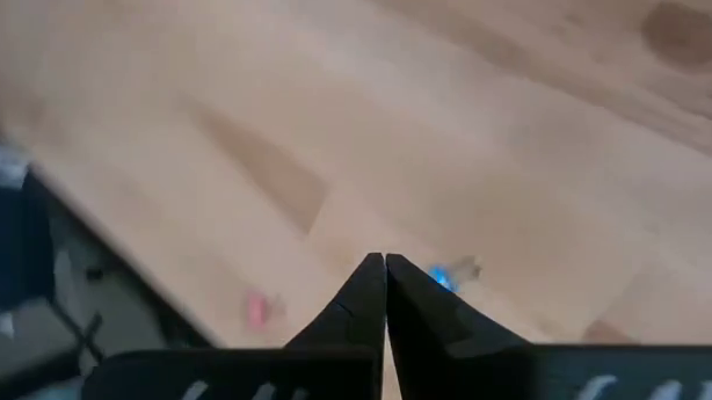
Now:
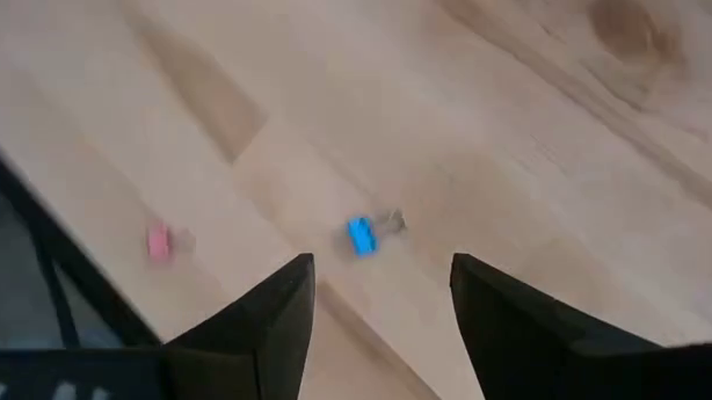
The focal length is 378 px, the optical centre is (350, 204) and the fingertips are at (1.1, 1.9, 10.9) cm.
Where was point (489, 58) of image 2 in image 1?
[539, 98]
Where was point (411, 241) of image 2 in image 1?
[489, 285]
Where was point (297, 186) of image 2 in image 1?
[369, 245]
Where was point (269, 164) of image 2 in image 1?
[339, 229]
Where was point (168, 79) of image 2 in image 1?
[239, 164]
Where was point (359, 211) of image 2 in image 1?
[432, 260]
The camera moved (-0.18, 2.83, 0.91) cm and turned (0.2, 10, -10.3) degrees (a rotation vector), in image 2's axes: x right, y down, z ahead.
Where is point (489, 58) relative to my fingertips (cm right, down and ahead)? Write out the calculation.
In image 1: (539, 98)
Lens distortion: small
Corrected for the turn = (539, 98) rotated by (-0.2, -10, 10.3) degrees = (477, 134)
Parallax in y = 134 − 58 = 76 px
Pixels from centre = 134 − 204 = -70 px
Depth = (focal length × move down − pixels from centre × move ahead) ÷ parallax = (378 × 2.83 − (-70) × 0.91) ÷ 76 = (1069.74 − (-63.7)) ÷ 76 = 1133.44 ÷ 76 = 14.9 cm
Right of the camera = (x − centre x) × depth ÷ focal length = (489 − 350) × 14.9 ÷ 378 = 5.5 cm
Down from the camera = (y − centre y) × depth ÷ focal length = (58 − 204) × 14.9 ÷ 378 = -5.8 cm
Offset = (right, down, depth) − fingertips = (5.5, -5.8, 14.9) − (1.1, 1.9, 10.9) = (4.4, -7.7, 4.0) cm
Would the fingertips close on that exact spot? no
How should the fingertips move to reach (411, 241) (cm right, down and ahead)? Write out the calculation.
In image 1: (489, 285)
Lens distortion: small
Corrected for the turn = (489, 285) rotated by (-0.2, -10, 10.3) degrees = (403, 300)
Parallax in y = 300 − 241 = 59 px
Pixels from centre = 300 − 204 = 96 px
Depth = (focal length × move down − pixels from centre × move ahead) ÷ parallax = (378 × 2.83 − 96 × 0.91) ÷ 59 = (1069.74 − 87.36) ÷ 59 = 982.38 ÷ 59 = 16.7 cm
Right of the camera = (x − centre x) × depth ÷ focal length = (411 − 350) × 16.7 ÷ 378 = 2.7 cm
Down from the camera = (y − centre y) × depth ÷ focal length = (241 − 204) × 16.7 ÷ 378 = 1.6 cm
Offset = (right, down, depth) − fingertips = (2.7, 1.6, 16.7) − (1.1, 1.9, 10.9) = (1.6, -0.3, 5.8) cm
Would the fingertips close on that exact spot? no
